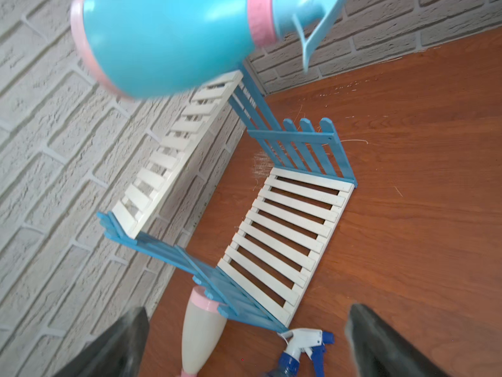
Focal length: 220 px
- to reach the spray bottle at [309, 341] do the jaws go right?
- Yes
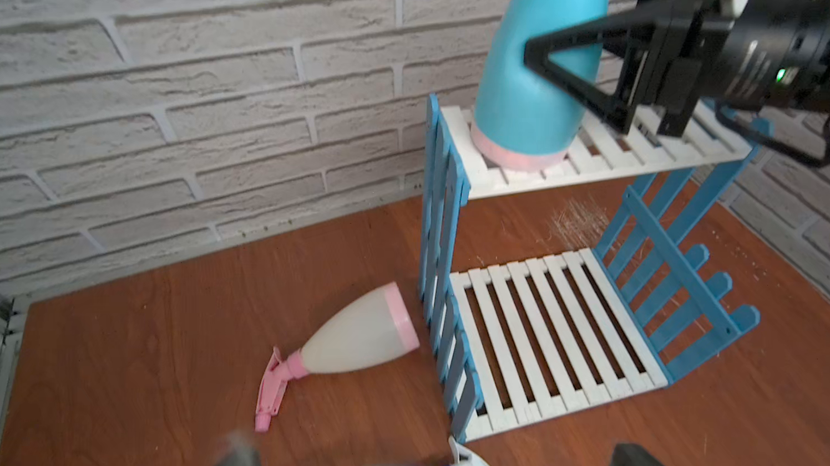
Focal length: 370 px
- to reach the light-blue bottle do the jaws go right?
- Yes
